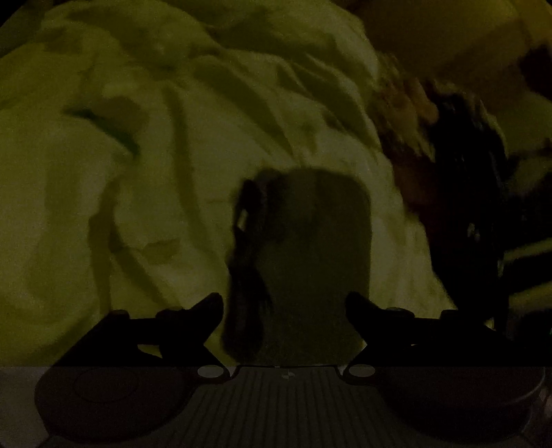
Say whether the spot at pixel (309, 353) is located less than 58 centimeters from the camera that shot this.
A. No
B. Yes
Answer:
B
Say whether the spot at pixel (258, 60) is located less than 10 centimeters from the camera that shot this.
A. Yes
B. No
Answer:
B
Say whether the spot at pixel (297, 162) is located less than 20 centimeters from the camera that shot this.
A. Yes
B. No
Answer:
B
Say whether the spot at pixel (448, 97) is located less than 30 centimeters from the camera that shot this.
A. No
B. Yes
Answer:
A
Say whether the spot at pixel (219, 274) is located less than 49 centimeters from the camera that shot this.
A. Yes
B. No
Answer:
A
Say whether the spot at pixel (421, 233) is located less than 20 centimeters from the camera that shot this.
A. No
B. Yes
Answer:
A
